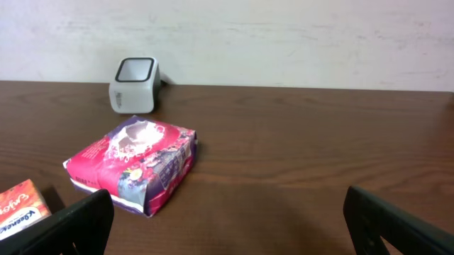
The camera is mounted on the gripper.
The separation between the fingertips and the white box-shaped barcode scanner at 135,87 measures 0.41 m.
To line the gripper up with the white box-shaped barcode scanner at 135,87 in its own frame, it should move 0.18 m to the left and 0.05 m down.
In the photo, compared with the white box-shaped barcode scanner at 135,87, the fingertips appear lower.
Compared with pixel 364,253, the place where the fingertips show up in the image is higher.
